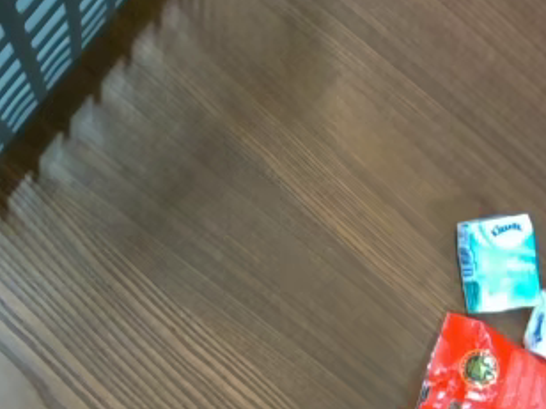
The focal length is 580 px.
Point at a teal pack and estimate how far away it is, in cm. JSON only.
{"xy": [497, 238], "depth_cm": 43.8}
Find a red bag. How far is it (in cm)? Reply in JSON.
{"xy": [504, 401], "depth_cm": 45.8}
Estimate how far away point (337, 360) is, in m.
0.45
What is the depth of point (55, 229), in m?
0.42
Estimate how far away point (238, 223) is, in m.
0.44
